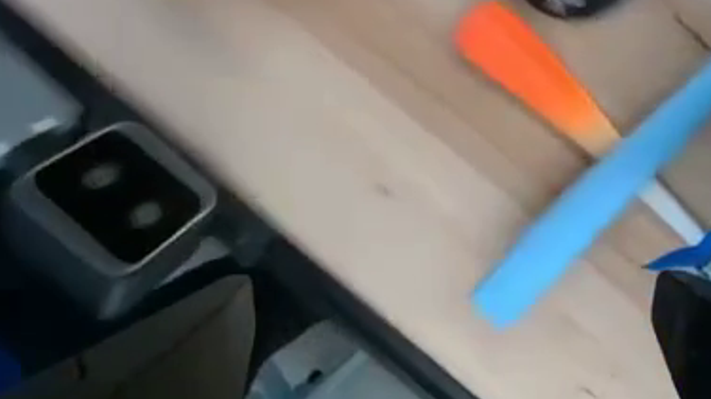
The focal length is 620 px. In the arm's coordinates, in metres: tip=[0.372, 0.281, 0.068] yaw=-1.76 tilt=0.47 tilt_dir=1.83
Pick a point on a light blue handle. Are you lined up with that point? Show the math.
Light blue handle: at (558, 237)
Spot straight below the gripper: (560, 146)
Offset right in the image ~ 0.005 m
Offset up in the image ~ -0.019 m
Image right, in the arm's axes = (cos(yaw), sin(yaw)) = (cos(-1.76), sin(-1.76)) = (-0.188, -0.982)
Image up, in the arm's axes = (-sin(yaw), cos(yaw)) = (0.982, -0.188)
Move = offset right * image right + offset up * image up = 0.005 * (-0.188, -0.982) + (-0.019) * (0.982, -0.188) = (-0.020, -0.001) m
Goal = tip + move = (0.372, 0.281) + (-0.020, -0.001) = (0.352, 0.280) m
Length of the move = sqrt((-0.020)**2 + (-0.001)**2) = 0.02002 m
Lined up (within 0.02 m)? 0.02002 >= 0.02, so no
